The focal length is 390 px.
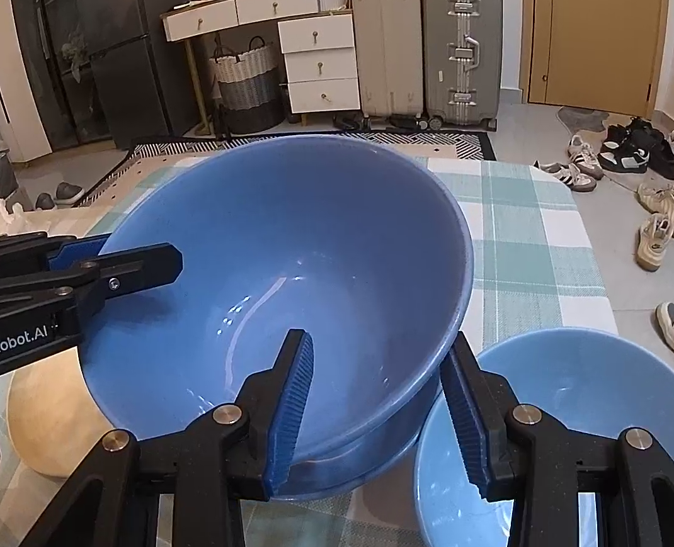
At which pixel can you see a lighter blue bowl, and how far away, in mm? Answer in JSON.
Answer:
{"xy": [599, 389], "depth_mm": 224}

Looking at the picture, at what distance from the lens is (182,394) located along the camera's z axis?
18.4 cm

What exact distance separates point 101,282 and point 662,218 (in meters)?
1.526

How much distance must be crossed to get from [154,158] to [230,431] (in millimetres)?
2450

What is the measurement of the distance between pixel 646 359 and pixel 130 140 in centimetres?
287.6

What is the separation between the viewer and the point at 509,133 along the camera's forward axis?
184.1 cm

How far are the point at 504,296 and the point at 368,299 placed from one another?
9.30 inches

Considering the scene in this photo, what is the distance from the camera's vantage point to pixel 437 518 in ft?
0.560

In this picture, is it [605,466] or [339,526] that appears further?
[339,526]

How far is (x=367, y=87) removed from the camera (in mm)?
1879

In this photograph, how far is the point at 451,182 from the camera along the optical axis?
0.566 meters

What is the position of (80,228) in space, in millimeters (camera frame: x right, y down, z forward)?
(-593, -92, 743)

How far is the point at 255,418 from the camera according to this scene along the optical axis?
8.9 centimetres

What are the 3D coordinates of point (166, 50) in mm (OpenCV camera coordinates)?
(-1107, -1357, 1953)

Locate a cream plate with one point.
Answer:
(48,417)

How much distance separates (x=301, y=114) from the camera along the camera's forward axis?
214.8 centimetres

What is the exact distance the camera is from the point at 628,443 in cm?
6.2

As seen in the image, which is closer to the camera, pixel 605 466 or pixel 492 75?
pixel 605 466

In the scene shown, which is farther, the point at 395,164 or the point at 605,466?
the point at 395,164

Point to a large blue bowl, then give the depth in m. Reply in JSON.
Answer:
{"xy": [294, 240], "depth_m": 0.240}
